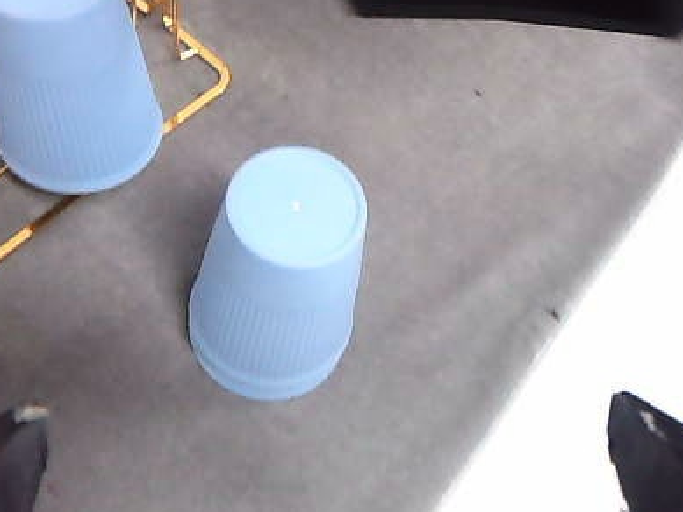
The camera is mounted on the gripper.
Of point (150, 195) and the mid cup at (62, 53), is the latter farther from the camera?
No
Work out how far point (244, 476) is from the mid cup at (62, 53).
Best guess: 21.3 centimeters.
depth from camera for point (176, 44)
Its depth is about 49.6 centimeters.
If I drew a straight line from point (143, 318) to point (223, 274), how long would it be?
Just about 10.4 centimeters.
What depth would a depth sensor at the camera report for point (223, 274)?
Looks like 33.3 centimeters.
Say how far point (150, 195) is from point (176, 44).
Looks like 10.8 centimeters.
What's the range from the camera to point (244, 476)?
Roughly 39.0 centimeters from the viewpoint.
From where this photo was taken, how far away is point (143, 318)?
The camera is 41.8 centimeters from point (143, 318).
